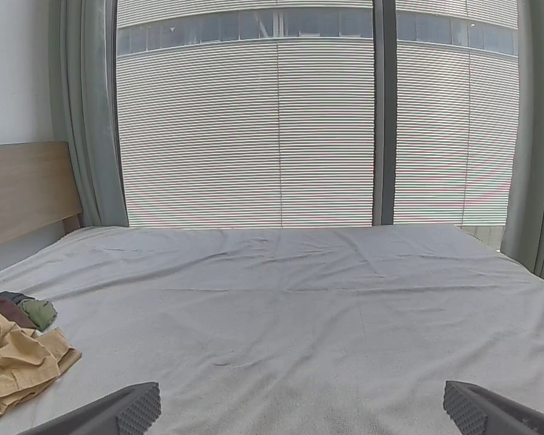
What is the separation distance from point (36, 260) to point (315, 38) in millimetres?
1622

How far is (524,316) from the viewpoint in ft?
1.836

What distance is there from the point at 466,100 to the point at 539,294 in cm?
106.9

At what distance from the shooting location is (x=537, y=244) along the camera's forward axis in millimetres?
1253

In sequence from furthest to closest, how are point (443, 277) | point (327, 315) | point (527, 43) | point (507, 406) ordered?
point (527, 43), point (443, 277), point (327, 315), point (507, 406)

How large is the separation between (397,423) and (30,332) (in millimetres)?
699

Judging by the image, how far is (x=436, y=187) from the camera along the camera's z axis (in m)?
1.411

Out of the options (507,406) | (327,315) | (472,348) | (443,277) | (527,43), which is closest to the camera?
(507,406)

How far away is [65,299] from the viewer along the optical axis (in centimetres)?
79.1

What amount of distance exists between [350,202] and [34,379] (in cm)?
145.8

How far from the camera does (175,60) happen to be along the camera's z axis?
4.936 ft

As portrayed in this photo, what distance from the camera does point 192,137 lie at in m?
1.567

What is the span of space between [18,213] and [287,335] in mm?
1275

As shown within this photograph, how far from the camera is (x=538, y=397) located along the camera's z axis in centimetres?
33.3

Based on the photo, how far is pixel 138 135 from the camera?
1.590m

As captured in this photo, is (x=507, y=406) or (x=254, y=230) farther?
(x=254, y=230)

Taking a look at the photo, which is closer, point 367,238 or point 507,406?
point 507,406

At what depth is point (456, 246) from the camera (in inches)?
42.24

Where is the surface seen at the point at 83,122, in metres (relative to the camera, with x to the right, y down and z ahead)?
(-0.972, -0.489, 1.426)

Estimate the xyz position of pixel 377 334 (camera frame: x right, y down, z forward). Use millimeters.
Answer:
(215, 242, 586)

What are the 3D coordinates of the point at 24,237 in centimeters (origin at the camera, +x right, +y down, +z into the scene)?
(-110.6, 7.6, 117.4)

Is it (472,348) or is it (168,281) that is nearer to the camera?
(472,348)

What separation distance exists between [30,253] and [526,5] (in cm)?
264.3
